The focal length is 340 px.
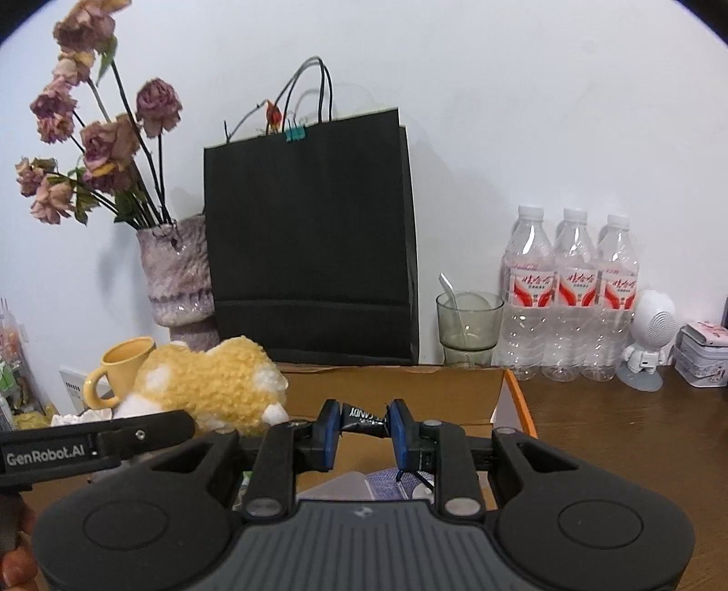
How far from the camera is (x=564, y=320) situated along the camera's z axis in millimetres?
372

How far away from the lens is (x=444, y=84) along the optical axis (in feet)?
1.121

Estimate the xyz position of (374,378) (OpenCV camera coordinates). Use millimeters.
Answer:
(8, 51, 338)

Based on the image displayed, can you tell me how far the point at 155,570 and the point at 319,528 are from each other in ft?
0.095

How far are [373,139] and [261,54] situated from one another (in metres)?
0.291

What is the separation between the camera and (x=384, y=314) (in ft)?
1.166

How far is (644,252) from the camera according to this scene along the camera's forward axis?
351mm

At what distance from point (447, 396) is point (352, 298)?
14.3 centimetres

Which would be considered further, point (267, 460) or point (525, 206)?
point (525, 206)

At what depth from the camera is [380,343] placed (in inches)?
14.59

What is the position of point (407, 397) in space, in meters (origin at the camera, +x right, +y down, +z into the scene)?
(0.043, 0.071, 0.339)

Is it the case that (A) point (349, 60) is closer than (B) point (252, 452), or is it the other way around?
(B) point (252, 452)

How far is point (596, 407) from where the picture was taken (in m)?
0.341

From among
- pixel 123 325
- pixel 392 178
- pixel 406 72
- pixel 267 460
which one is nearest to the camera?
pixel 267 460

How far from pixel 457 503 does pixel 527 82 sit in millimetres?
472

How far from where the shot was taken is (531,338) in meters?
0.393

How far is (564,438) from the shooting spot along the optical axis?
30.3 cm

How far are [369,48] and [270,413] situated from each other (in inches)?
17.95

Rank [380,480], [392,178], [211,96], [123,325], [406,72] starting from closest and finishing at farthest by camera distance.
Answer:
[380,480] < [392,178] < [406,72] < [211,96] < [123,325]

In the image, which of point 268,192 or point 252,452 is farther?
point 268,192

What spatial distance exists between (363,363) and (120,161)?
15.20 inches

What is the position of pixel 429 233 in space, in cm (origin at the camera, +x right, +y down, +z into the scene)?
(8.4, -12.4, 42.8)

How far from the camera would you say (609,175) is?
329 millimetres
